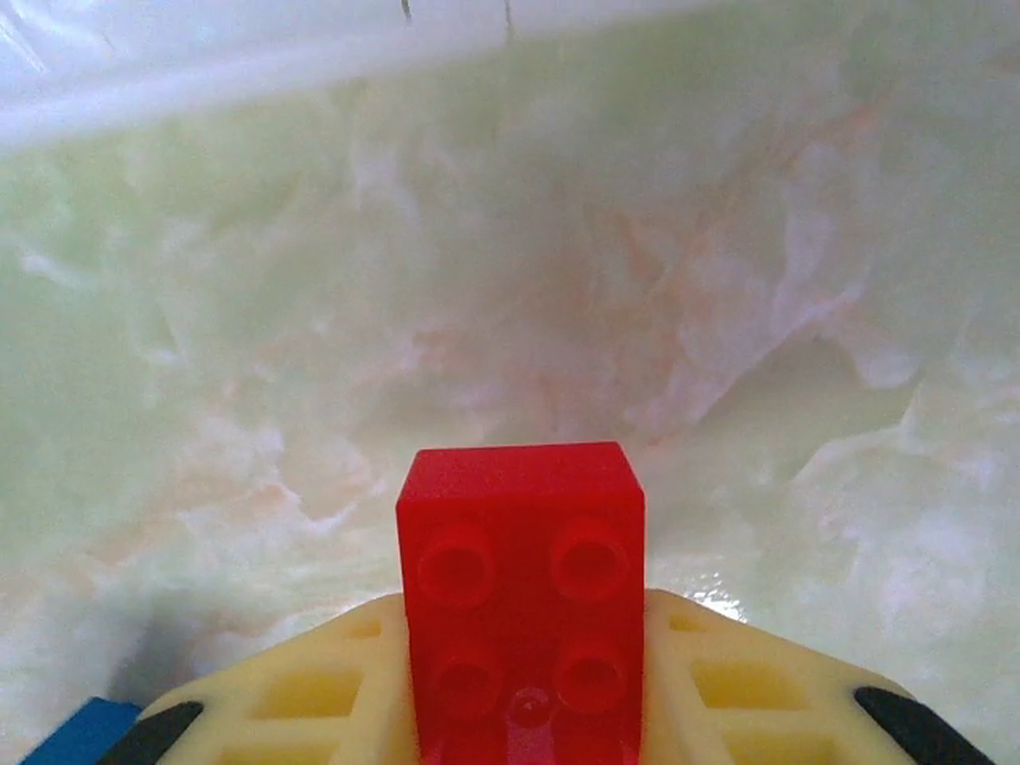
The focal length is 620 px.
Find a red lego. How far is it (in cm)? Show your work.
Pixel: (521, 537)
Endpoints: (405, 604), (643, 604)
Size in the image = 643 - 405 = 238 px
True size ≈ 3.0 cm
Depth = focal length × true size / size in the image = 620 × 3.0 / 238 = 7.8 cm
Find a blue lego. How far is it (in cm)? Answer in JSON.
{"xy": [101, 724], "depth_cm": 14.3}
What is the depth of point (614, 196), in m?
0.13
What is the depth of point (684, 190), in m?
0.13
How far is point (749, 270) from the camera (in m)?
0.14
